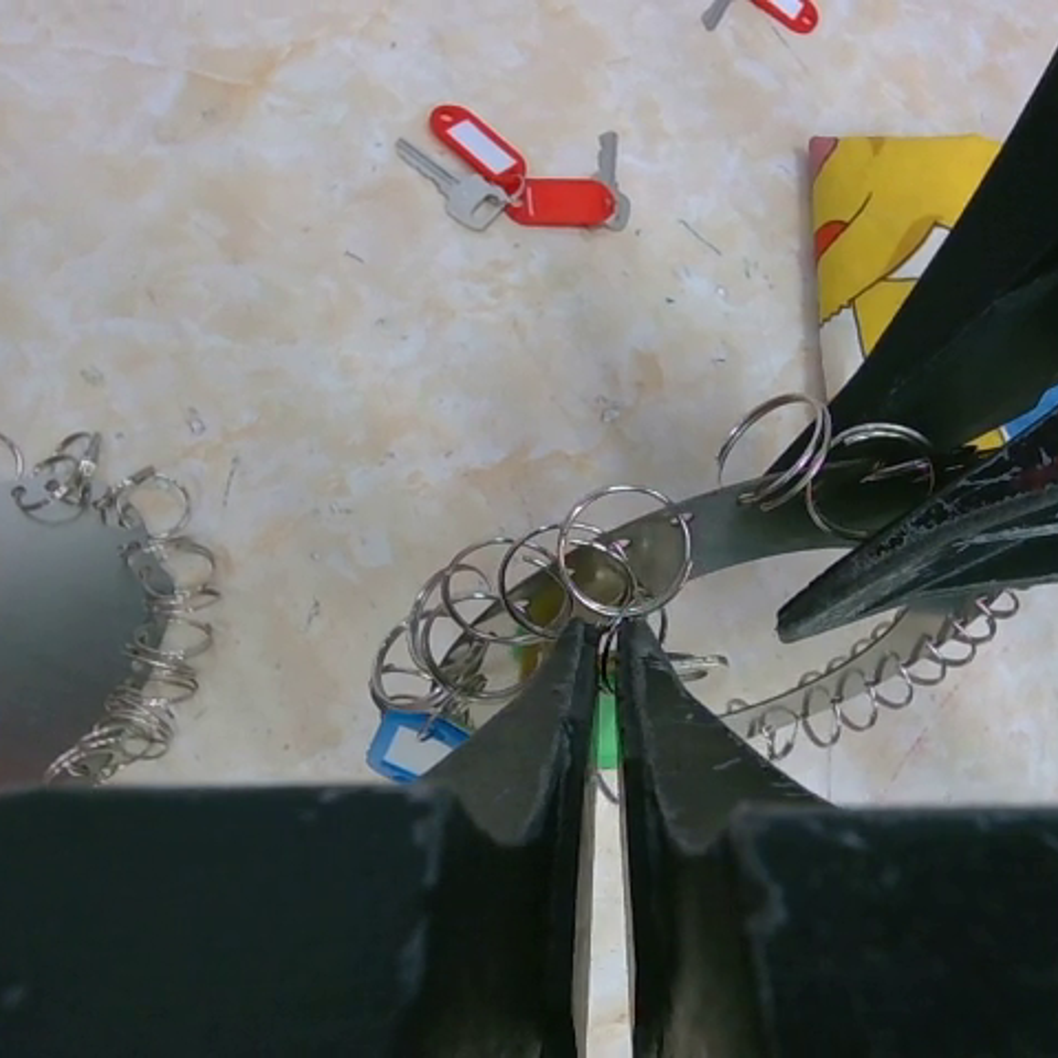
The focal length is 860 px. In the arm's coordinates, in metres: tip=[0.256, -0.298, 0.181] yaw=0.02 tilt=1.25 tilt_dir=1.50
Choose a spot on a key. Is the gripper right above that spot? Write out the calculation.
Key: at (472, 199)
Going straight down, the gripper lands at: (609, 640)
Offset right in the image ≈ -0.021 m
Offset up in the image ≈ 0.223 m
Image right, in the arm's axes = (cos(yaw), sin(yaw)) = (cos(0.02), sin(0.02)) = (1.000, 0.020)
Image up, in the arm's axes = (-sin(yaw), cos(yaw)) = (-0.020, 1.000)
Move = offset right × image right + offset up × image up = -0.021 × (1.000, 0.020) + 0.223 × (-0.020, 1.000) = (-0.025, 0.223) m
Target = tip + move = (0.256, -0.298) + (-0.025, 0.223) = (0.231, -0.075) m
Length of the move = √((-0.025)² + 0.223²) = 0.224 m
Lined up (within 0.02 m)? 0.224 ≥ 0.02, so no
